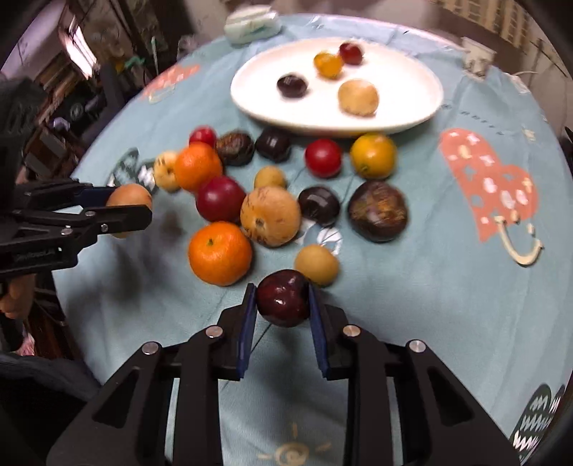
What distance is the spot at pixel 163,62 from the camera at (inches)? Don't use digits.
Forty-one inches

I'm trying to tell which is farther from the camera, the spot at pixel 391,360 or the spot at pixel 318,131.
The spot at pixel 318,131

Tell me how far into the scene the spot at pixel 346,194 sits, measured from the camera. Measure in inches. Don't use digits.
Seven inches

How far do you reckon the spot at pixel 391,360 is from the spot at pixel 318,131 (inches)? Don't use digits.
Six inches

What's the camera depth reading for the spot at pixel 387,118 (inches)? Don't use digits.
Seven inches

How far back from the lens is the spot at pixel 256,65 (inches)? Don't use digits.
Ten inches

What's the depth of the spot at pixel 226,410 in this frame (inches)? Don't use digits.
Five inches

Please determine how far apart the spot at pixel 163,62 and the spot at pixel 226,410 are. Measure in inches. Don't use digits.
Seventy-three inches

